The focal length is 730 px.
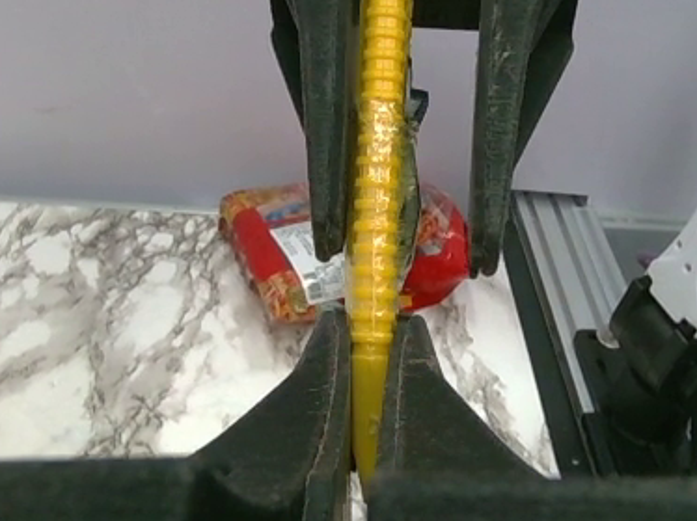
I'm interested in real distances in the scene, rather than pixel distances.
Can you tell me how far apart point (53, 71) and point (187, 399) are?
345mm

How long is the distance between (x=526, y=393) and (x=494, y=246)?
0.51 m

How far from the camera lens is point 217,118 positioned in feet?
2.42

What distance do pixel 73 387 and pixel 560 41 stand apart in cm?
51.0

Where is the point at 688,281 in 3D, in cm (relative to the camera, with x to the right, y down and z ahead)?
(23.1, 1.5, 47.8)

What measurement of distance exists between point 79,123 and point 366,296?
2.245 feet

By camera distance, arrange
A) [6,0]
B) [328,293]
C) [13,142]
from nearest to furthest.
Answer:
[328,293]
[6,0]
[13,142]

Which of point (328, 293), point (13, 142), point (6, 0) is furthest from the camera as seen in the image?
point (13, 142)

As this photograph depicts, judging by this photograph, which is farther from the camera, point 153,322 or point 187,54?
point 187,54

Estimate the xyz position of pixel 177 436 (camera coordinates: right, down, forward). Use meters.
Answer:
(-0.125, 0.130, 0.557)

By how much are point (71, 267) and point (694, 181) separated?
0.67m

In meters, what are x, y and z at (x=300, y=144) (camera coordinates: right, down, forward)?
(-0.048, -0.120, 0.758)

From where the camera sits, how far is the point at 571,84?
72.8 cm

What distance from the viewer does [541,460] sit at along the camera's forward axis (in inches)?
22.28

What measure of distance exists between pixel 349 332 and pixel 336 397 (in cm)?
3.0

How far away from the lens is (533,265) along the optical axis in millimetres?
743

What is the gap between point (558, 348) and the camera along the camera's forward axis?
2.161ft

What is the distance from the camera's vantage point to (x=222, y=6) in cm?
66.3

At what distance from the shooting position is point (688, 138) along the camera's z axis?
0.77 meters

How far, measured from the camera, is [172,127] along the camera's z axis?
74.5 cm

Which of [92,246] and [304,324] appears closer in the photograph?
[304,324]

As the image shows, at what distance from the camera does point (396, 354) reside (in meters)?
0.12
